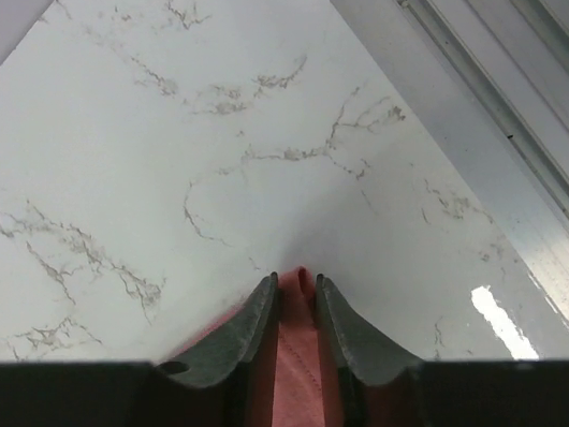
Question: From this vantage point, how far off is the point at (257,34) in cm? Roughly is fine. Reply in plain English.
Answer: Approximately 16 centimeters.

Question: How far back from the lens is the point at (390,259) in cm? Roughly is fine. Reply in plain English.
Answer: Looks like 14 centimeters.

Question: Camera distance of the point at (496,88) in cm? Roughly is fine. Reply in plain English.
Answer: Depth: 14 centimeters.

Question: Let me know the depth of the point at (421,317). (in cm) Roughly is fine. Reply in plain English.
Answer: About 14 centimeters.

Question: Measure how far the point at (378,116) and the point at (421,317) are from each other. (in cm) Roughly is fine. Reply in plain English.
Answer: Around 7 centimeters, point to point.

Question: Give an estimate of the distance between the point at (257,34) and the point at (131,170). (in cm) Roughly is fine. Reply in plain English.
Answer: Approximately 7 centimeters.

